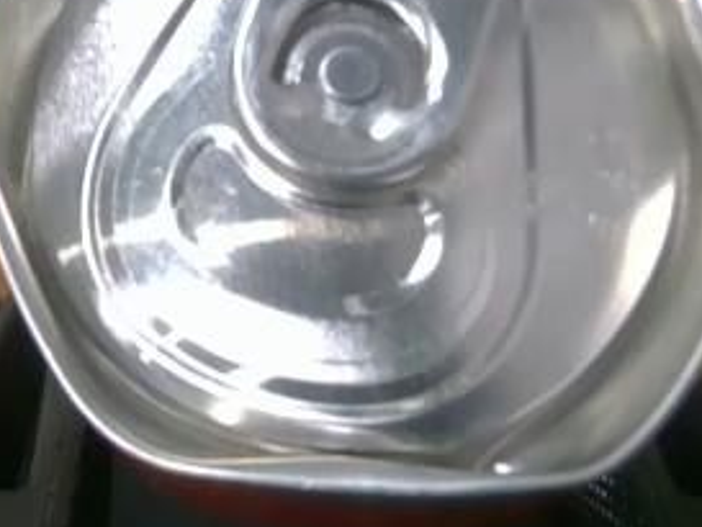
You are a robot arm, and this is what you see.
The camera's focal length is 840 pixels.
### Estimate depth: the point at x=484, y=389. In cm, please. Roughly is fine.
About 9 centimeters.

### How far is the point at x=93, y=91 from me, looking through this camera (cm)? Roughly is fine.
Approximately 10 centimeters.

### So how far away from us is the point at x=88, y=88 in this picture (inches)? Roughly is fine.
Looks like 4 inches.

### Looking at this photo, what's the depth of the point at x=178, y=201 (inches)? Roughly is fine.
It's about 4 inches away.

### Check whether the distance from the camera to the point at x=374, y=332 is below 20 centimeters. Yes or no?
Yes

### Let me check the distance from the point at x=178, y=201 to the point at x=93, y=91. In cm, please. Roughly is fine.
My estimate is 2 centimeters.

